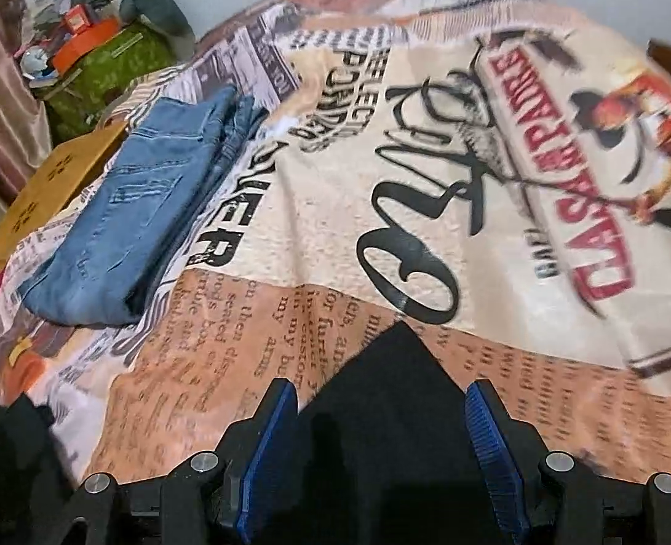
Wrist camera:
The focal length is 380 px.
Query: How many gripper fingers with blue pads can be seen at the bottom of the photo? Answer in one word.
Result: Two
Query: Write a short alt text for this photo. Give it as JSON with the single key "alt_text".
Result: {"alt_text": "A robot gripper near dark fabric, with folded blue jeans on a printed sheet"}
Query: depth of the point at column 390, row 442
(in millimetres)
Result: It's 144 millimetres away.
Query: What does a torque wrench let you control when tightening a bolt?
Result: How much turning force is applied
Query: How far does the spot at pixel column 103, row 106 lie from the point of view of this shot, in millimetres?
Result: It's roughly 1192 millimetres from the lens.
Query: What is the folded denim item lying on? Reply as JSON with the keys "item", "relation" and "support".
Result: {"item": "folded denim", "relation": "on", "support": "cloth printed with words and pictures"}
